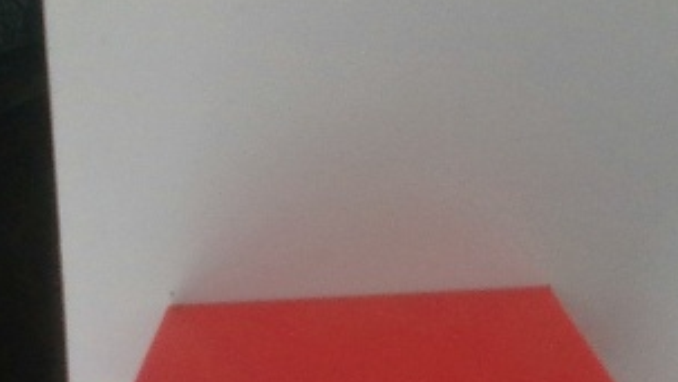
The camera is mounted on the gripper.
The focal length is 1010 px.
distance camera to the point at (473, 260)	142 mm
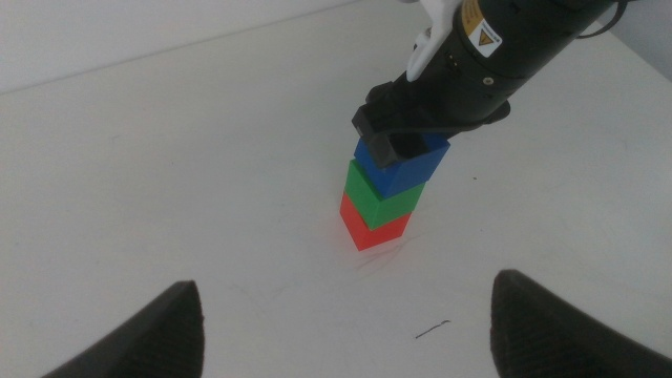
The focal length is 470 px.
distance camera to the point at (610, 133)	601 mm
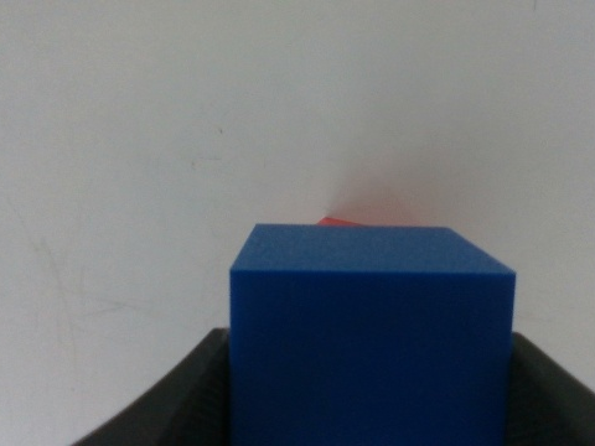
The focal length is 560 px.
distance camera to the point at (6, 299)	265 mm
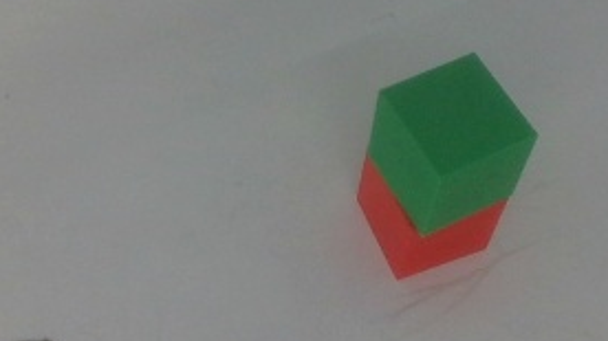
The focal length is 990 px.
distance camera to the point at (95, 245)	500 mm
